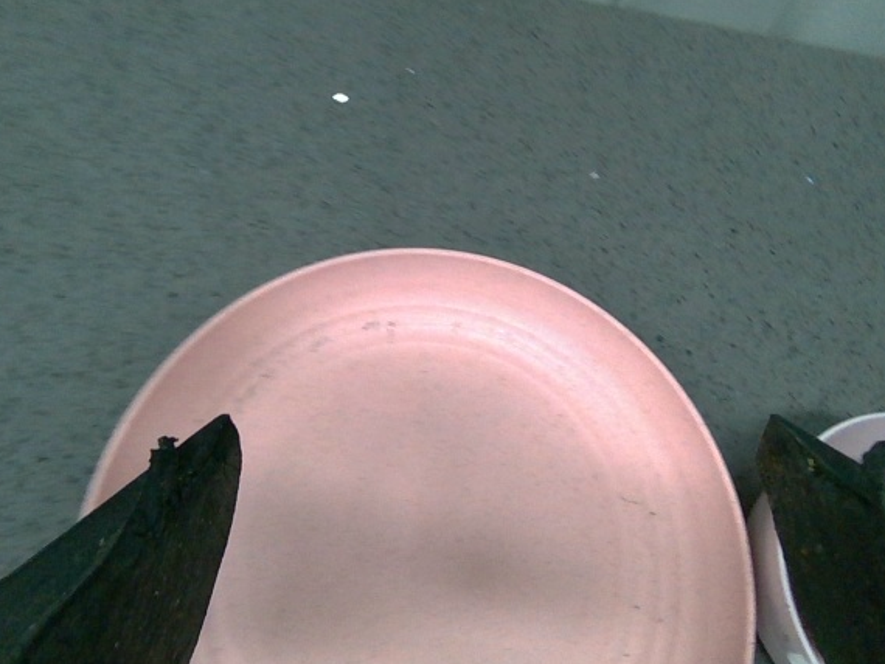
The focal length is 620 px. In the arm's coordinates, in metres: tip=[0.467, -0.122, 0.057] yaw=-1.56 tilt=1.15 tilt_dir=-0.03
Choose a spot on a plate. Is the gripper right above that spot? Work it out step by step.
Plate: pixel (489, 498)
Spot straight below the gripper: (417, 613)
Gap right in the image ~ 0.026 m
Gap up in the image ~ 0.041 m
Image right, in the arm's axes = (cos(yaw), sin(yaw)) = (cos(-1.56), sin(-1.56)) = (0.011, -1.000)
Image up, in the arm's axes = (-sin(yaw), cos(yaw)) = (1.000, 0.011)
Move = gap right * image right + gap up * image up = 0.026 * (0.011, -1.000) + 0.041 * (1.000, 0.011) = (0.041, -0.026) m
Goal = tip + move = (0.467, -0.122) + (0.041, -0.026) = (0.508, -0.148) m
Distance to move = sqrt(0.041**2 + (-0.026)**2) = 0.049 m
Lined up (within 0.02 m)? 0.049 >= 0.02, so no
